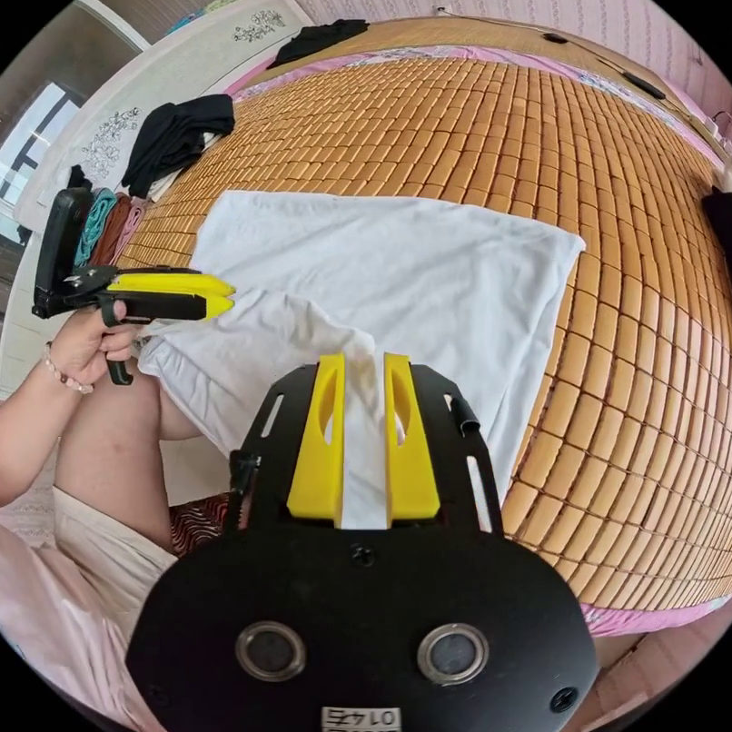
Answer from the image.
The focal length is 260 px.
### Camera-wise, the spot at pixel (554, 478) or the spot at pixel (340, 210), which is closer?
the spot at pixel (554, 478)

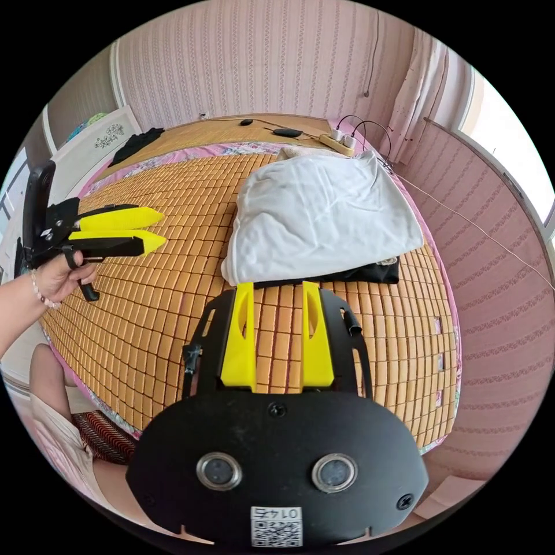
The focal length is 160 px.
### Camera-wise, the spot at pixel (178, 217) or the spot at pixel (263, 321), which is closer?
the spot at pixel (263, 321)

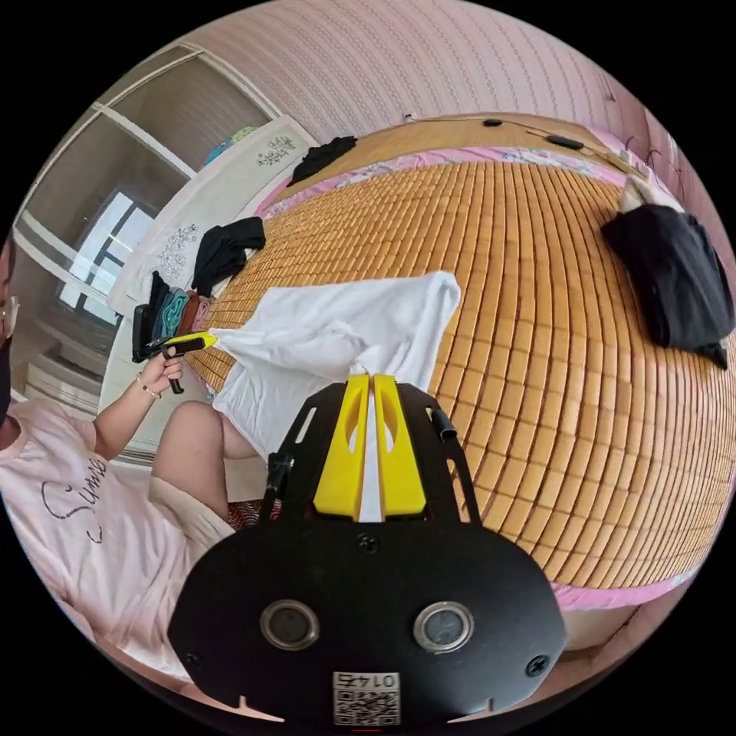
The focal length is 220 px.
### Camera-wise, the spot at pixel (428, 491) or the spot at pixel (484, 268), which is closer?
the spot at pixel (428, 491)

